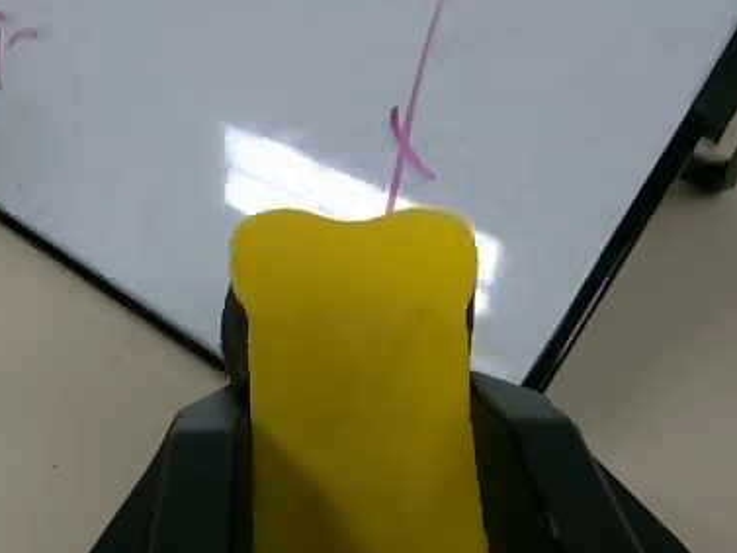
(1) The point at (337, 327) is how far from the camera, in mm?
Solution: Its depth is about 91 mm.
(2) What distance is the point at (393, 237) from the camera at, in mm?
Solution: It's 98 mm away.
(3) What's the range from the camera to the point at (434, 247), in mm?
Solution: The depth is 99 mm.
